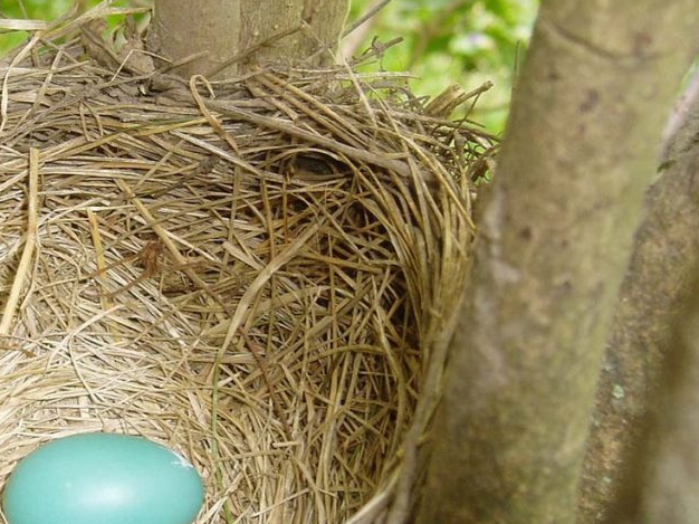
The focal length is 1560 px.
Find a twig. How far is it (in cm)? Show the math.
Pixel: (28, 246)
Opposite edges: (6, 334), (38, 150)
Apparent size = √((38 - 6)² + (334 - 150)²) = 187 px
Real size ≈ 3.3 cm
Depth = focal length · real size / apparent size = 1560 · 3.3 / 187 = 27.5 cm
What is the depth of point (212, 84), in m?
0.269
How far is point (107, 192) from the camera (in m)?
0.283
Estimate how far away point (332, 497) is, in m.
0.259
